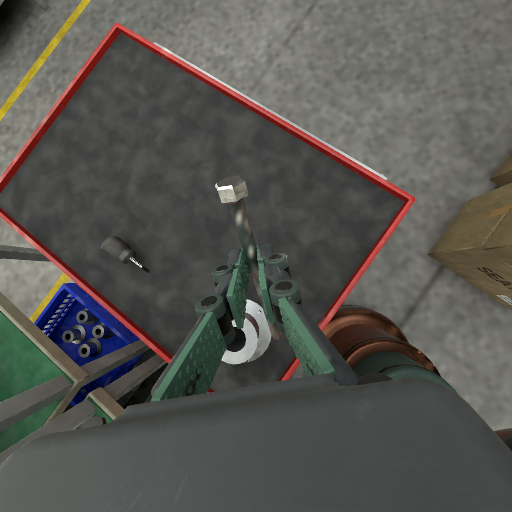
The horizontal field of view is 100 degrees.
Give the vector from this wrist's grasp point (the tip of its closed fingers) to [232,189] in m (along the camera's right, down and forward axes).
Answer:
(-0.012, -0.052, -0.035)

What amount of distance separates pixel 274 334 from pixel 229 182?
187 millimetres

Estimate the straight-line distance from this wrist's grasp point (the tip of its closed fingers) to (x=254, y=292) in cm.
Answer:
20.3

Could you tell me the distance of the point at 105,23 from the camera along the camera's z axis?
1.65 metres

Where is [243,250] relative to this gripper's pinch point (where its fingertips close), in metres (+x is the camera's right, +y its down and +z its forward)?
(-0.008, -0.014, 0.006)

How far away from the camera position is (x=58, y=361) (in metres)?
0.55

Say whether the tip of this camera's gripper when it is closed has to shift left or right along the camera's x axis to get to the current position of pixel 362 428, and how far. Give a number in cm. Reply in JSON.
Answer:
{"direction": "right", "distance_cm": 1.9}

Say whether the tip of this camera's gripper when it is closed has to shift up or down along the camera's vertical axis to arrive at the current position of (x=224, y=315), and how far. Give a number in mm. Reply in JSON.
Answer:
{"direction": "down", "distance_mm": 21}

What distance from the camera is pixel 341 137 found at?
4.450 ft

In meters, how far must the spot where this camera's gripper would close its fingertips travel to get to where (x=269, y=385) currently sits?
0.12

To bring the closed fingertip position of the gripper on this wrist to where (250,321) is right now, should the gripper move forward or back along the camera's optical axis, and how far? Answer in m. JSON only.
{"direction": "forward", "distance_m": 0.136}

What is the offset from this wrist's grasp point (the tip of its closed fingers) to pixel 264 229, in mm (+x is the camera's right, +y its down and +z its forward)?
(17, -56, 205)

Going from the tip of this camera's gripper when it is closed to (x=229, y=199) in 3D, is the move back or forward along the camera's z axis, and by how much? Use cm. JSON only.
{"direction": "back", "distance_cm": 2.9}

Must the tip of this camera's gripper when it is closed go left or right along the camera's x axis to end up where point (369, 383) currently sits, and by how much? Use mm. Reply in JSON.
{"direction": "right", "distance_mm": 26}

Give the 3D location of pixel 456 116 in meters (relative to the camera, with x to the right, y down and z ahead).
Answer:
(1.212, -0.843, 1.292)

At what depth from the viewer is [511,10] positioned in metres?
1.32

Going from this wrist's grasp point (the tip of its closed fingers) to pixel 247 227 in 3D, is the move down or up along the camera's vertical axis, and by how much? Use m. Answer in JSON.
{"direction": "up", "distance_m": 0.031}

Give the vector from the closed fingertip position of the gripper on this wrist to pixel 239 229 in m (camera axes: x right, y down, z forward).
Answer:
(-0.010, -0.030, -0.010)
